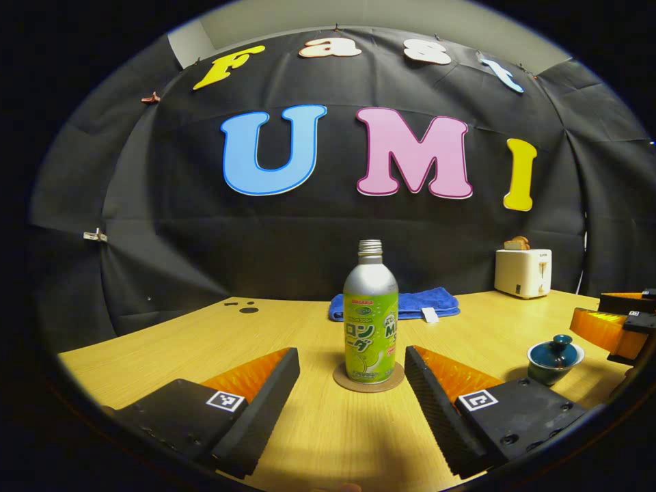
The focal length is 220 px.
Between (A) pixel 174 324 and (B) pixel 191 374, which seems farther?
(A) pixel 174 324

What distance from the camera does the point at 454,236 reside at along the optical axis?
1.801 ft

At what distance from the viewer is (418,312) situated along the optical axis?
45.3 cm

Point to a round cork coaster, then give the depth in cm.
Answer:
[370, 387], 20.1 cm

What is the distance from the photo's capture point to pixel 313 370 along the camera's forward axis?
0.25m

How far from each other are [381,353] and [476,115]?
776 mm

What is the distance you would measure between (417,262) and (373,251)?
15.91 inches

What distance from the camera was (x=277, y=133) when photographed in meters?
0.52

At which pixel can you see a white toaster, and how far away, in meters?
(522,272), 0.426 meters

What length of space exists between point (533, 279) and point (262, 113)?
0.94 m

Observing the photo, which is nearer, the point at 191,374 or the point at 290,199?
the point at 191,374

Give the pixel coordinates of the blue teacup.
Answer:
(553, 359)

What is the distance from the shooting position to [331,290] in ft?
2.00

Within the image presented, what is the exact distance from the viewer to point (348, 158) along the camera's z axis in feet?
1.72

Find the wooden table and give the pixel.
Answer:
(298, 438)

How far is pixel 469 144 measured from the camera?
477 millimetres

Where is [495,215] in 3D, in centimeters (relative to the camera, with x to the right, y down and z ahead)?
(50.9, -11.0, 52.1)

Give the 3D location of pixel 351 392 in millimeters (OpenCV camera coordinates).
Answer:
(22, 192, 198)

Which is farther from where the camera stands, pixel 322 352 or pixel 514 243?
pixel 514 243

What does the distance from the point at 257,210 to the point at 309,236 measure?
168 millimetres

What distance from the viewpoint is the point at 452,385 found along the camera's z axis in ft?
0.26

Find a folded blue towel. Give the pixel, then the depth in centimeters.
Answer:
[428, 300], 49.5 centimeters
